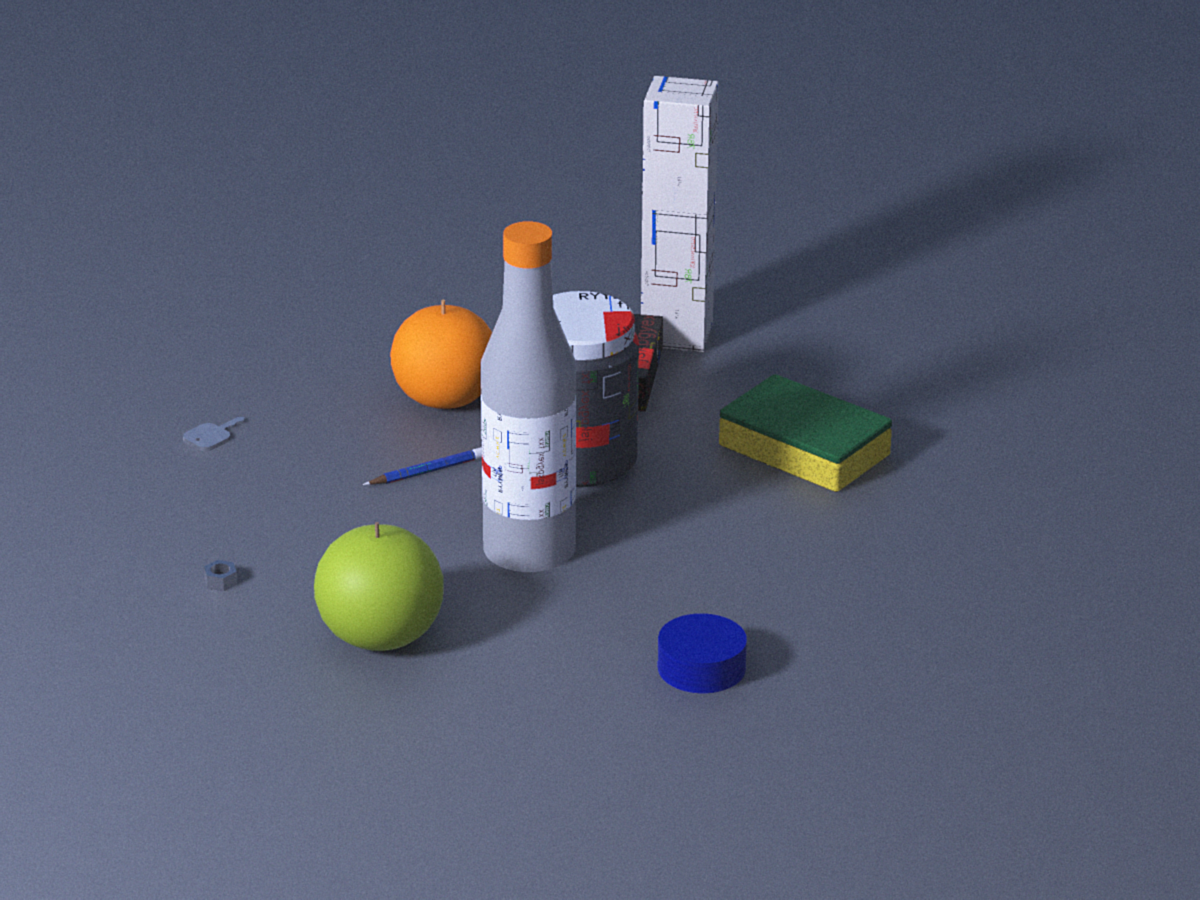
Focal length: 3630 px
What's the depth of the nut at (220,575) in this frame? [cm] The nut at (220,575) sits 231 cm from the camera.
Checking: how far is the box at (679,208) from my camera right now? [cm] In this image, the depth of the box at (679,208) is roughly 253 cm.
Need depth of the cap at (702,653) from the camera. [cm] The cap at (702,653) appears at a camera distance of 222 cm.
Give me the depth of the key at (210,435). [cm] Relative to the camera, the key at (210,435) sits at a depth of 247 cm.
